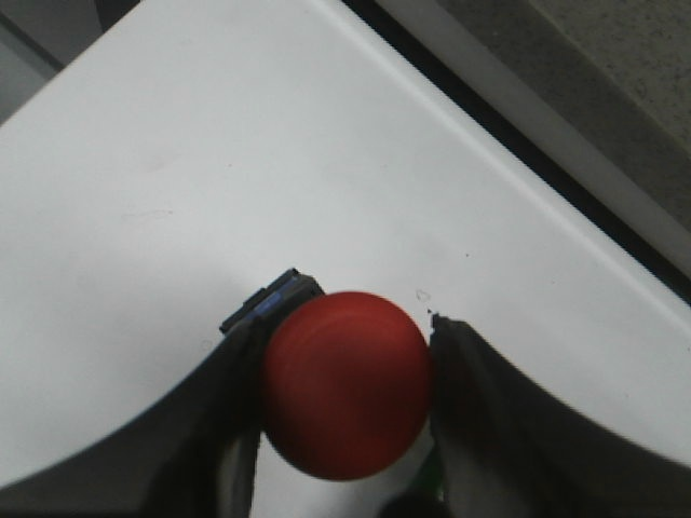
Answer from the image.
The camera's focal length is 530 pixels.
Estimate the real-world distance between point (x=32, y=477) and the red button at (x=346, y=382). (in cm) My estimate is 5.9 centimetres.
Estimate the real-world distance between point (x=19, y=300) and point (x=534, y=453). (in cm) My estimate is 26.4 centimetres.
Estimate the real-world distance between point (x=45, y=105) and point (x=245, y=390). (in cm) My estimate is 24.4 centimetres.
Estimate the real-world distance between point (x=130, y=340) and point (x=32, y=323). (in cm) My estimate is 4.5 centimetres.
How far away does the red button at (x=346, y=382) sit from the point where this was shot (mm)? Around 110 millimetres.
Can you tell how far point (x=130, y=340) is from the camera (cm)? Depth: 26.9 centimetres.
